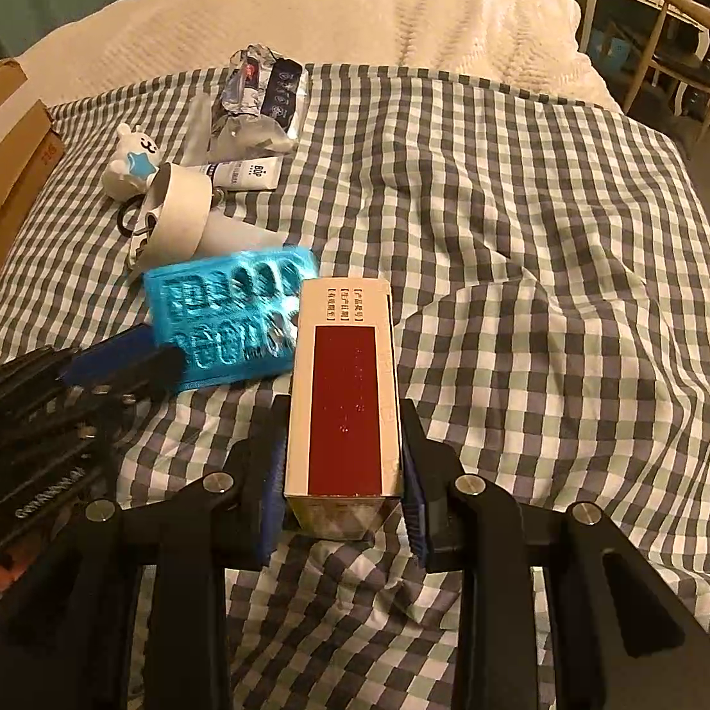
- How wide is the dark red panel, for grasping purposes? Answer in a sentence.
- In reality, the dark red panel is 1.7cm wide.
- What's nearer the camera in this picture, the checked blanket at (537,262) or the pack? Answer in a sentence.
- Of the two, the checked blanket and the pack, the one nearest the camera is the pack.
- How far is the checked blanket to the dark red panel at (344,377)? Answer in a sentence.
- From the checked blanket to the dark red panel it is 17.3cm.
